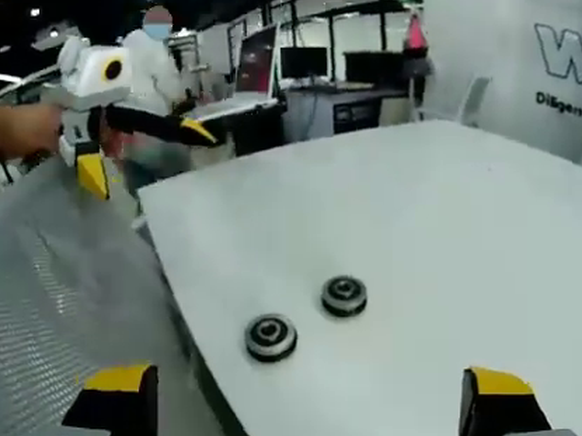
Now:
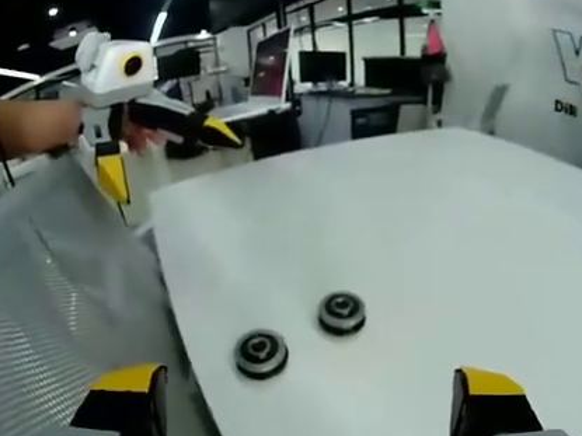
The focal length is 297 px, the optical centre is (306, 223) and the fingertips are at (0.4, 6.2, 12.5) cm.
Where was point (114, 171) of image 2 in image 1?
[94, 170]
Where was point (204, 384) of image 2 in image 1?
[214, 369]
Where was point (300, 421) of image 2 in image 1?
[315, 400]
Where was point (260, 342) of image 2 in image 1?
[269, 326]
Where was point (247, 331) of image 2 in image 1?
[256, 316]
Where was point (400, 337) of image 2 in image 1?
[401, 316]
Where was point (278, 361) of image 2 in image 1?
[288, 344]
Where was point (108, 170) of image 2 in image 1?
[88, 168]
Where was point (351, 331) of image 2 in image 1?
[354, 312]
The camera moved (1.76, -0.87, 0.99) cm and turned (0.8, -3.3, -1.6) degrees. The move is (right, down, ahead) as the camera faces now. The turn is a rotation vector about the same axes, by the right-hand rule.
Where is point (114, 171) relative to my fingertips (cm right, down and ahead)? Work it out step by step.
In image 1: (94, 170)
Lens distortion: too large to triangulate
Estimated depth ≈ 23.6 cm
Right of the camera ≈ -18.2 cm
Down from the camera ≈ -5.0 cm
Offset = (right, down, depth) - fingertips = (-18.2, -5.0, 23.6) - (0.4, 6.2, 12.5) = (-18.6, -11.2, 11.1) cm
Would the fingertips close on that exact spot? no
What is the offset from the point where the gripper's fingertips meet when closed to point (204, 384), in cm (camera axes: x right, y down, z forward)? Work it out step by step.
In image 1: (214, 369)
Lens distortion: too large to triangulate
Estimated depth ≈ 20.6 cm
Right of the camera ≈ -8.3 cm
Down from the camera ≈ 13.1 cm
Offset = (right, down, depth) - fingertips = (-8.3, 13.1, 20.6) - (0.4, 6.2, 12.5) = (-8.7, 6.9, 8.1) cm
Would the fingertips close on that exact spot? no
